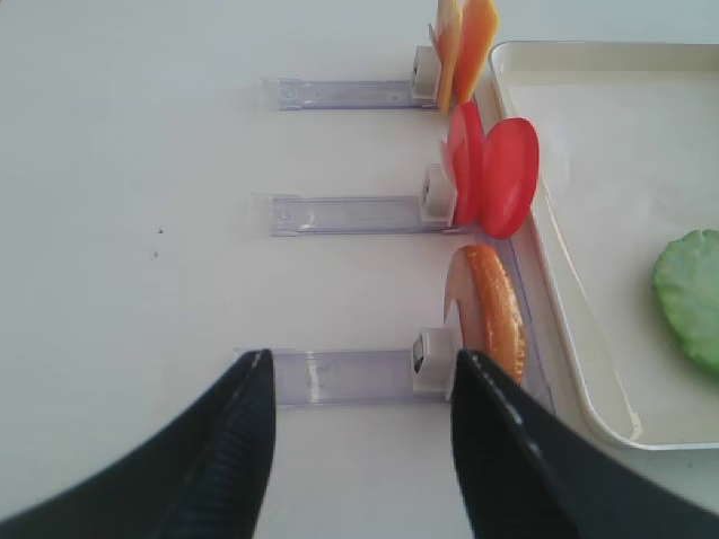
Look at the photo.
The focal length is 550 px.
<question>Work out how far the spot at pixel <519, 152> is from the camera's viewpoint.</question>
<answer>~13 inches</answer>
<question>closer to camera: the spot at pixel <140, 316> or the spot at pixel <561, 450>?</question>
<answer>the spot at pixel <561, 450></answer>
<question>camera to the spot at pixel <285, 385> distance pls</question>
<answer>~13 inches</answer>
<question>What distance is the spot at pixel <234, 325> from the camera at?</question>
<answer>~14 inches</answer>
